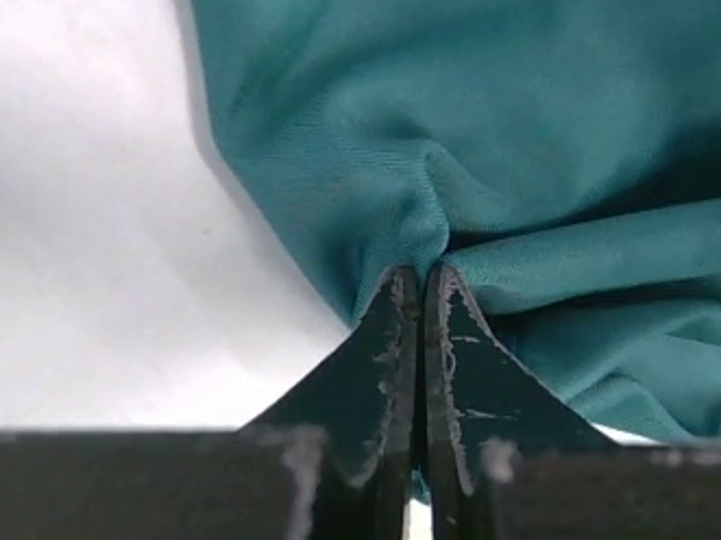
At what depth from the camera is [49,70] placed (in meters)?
0.138

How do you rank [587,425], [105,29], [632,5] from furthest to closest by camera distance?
[632,5] → [105,29] → [587,425]

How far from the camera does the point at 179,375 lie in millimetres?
163

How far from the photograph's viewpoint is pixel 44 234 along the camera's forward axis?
0.481 ft

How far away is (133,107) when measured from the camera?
0.144 m

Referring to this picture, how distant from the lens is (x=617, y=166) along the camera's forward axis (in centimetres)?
17.0

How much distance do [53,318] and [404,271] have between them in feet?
0.203

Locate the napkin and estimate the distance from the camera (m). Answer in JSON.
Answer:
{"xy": [556, 27], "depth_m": 0.156}

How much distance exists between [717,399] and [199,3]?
0.512 ft

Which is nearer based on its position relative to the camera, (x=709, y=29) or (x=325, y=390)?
(x=325, y=390)

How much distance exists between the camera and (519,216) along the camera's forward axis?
0.549 feet

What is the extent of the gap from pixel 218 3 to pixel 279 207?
3.7 cm

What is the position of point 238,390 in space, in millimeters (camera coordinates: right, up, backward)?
(-24, -23, -168)

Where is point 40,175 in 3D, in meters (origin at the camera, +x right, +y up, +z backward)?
(-0.053, 0.016, -0.143)

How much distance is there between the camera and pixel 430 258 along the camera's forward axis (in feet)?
0.524

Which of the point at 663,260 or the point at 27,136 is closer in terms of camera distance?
the point at 27,136

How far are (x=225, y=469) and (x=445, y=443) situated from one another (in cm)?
4.5

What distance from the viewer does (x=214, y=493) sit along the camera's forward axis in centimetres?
3.4
